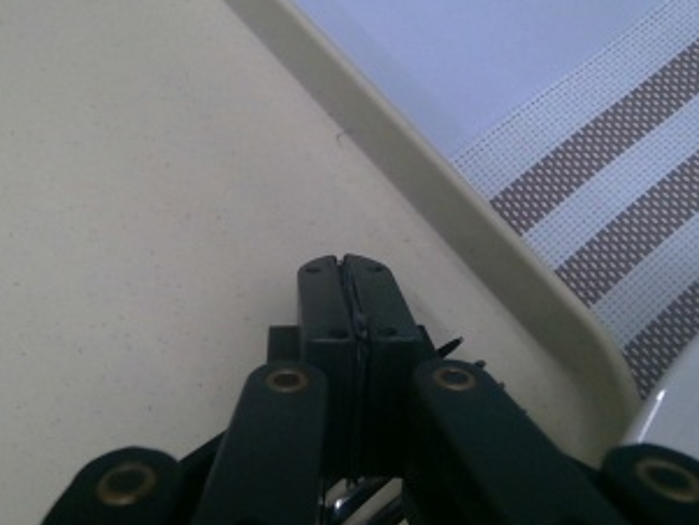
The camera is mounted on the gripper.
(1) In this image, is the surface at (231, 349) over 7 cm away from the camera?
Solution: Yes
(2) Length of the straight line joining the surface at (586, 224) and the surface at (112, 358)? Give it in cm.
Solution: 12.0
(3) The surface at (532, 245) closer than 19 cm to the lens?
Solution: Yes
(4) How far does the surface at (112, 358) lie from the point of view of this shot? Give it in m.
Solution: 0.110
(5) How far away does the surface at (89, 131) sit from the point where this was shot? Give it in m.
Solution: 0.126
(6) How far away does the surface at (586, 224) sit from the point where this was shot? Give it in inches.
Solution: 5.3
